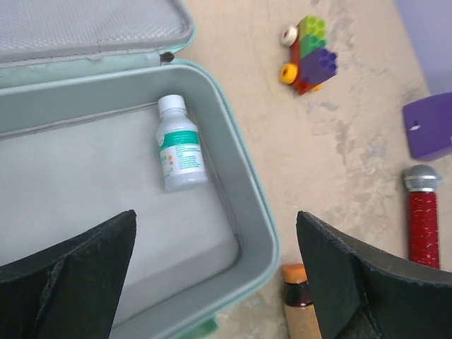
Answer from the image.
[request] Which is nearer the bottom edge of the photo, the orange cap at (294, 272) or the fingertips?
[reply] The orange cap at (294, 272)
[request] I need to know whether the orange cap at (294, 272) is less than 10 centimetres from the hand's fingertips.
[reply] No
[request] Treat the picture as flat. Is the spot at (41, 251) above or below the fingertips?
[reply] Below
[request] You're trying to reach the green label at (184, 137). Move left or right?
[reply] Left
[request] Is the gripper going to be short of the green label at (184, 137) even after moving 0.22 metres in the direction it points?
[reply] No
